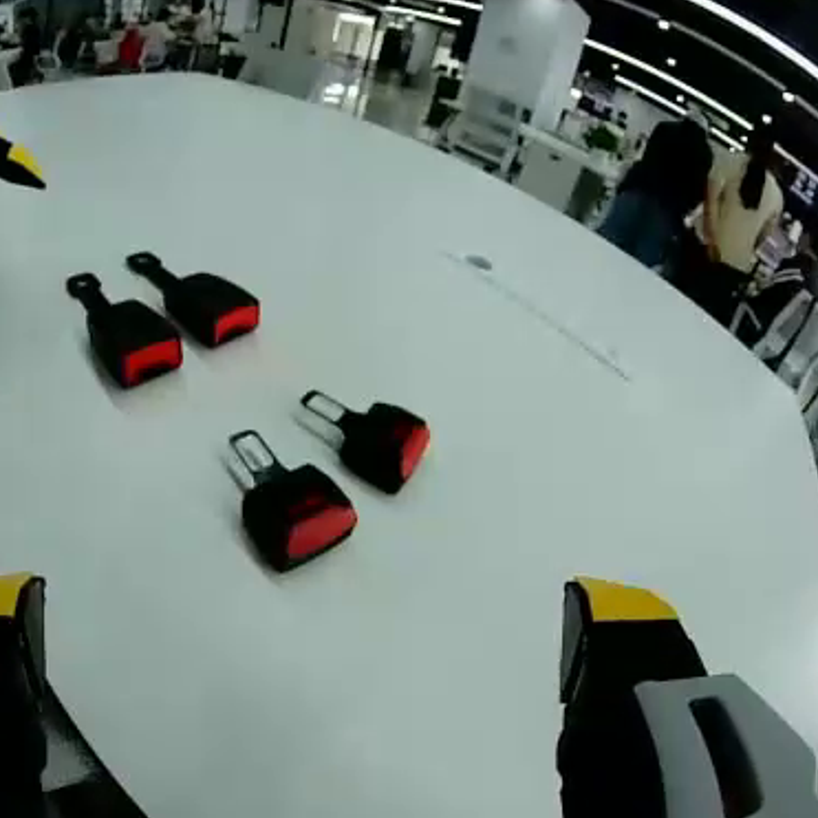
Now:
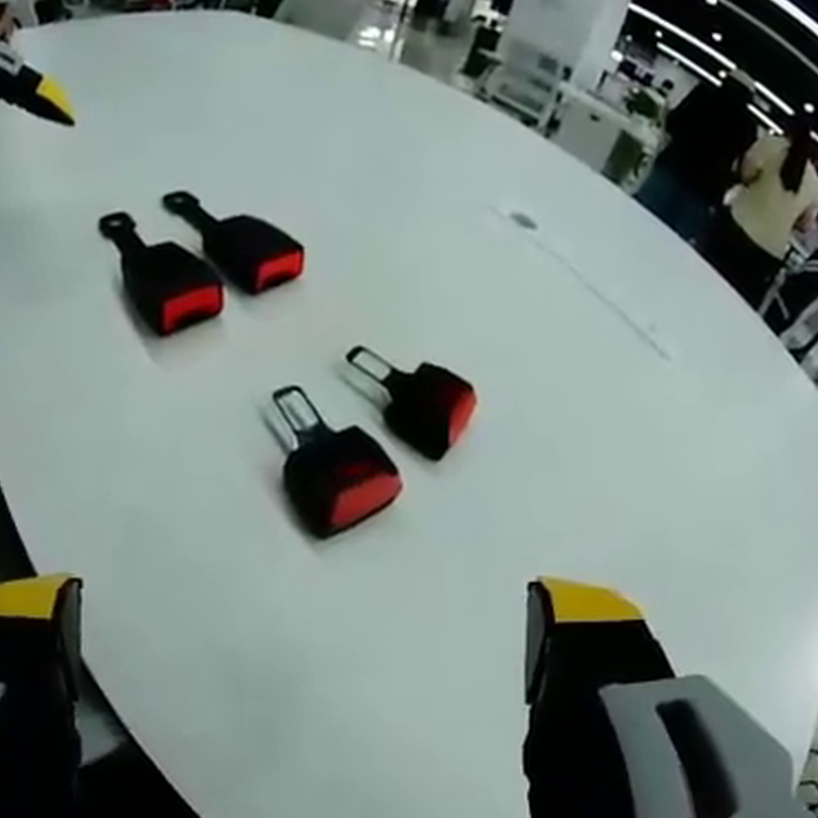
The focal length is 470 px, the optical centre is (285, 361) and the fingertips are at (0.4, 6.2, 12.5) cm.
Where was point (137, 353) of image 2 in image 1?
[102, 405]
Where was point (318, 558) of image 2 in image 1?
[277, 591]
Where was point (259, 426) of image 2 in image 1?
[217, 469]
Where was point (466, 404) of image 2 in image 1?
[419, 439]
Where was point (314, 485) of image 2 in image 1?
[271, 522]
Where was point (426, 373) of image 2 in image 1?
[379, 412]
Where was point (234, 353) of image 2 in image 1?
[195, 403]
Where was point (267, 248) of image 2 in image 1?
[225, 303]
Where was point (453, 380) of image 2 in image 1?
[405, 417]
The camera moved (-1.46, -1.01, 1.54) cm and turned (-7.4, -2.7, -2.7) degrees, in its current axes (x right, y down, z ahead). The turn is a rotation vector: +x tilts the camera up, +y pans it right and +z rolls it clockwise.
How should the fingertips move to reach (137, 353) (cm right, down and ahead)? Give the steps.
In image 1: (102, 405)
Lens distortion: too large to triangulate
Depth by eye ≈ 29.6 cm
Right of the camera ≈ -9.7 cm
Down from the camera ≈ -0.5 cm
From the fingertips = (right, down, depth) - fingertips = (-9.7, -0.5, 29.6) - (0.4, 6.2, 12.5) = (-10.1, -6.7, 17.1) cm
Between the fingers? no
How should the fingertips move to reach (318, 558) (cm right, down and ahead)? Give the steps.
In image 1: (277, 591)
Lens distortion: too large to triangulate
Depth by eye ≈ 22.9 cm
Right of the camera ≈ 1.7 cm
Down from the camera ≈ 10.3 cm
From the fingertips = (right, down, depth) - fingertips = (1.7, 10.3, 22.9) - (0.4, 6.2, 12.5) = (1.3, 4.1, 10.4) cm
Between the fingers? no
